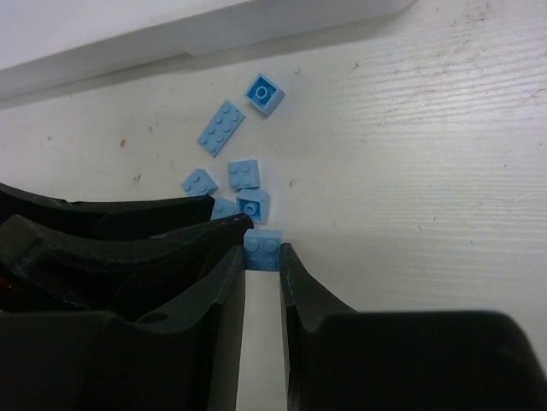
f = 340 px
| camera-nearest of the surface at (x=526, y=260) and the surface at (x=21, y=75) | surface at (x=526, y=260) |
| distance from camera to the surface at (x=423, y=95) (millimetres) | 173 |
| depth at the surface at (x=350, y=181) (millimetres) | 187 |
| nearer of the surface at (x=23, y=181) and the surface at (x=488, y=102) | surface at (x=488, y=102) |
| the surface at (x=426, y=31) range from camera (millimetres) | 170 |
